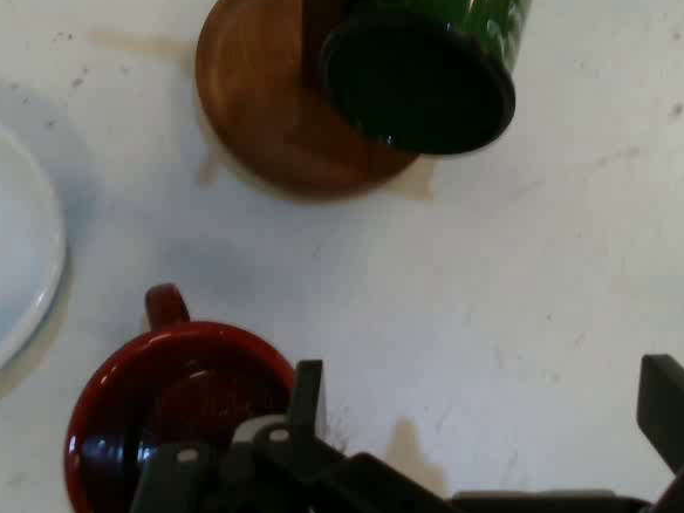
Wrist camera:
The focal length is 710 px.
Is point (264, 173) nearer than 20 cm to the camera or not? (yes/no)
no

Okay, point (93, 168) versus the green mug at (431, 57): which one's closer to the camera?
green mug at (431, 57)

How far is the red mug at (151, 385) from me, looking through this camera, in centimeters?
33.9

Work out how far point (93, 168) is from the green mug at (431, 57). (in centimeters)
20.3

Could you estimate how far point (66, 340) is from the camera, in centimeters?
38.0

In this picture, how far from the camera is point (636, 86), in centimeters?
43.5

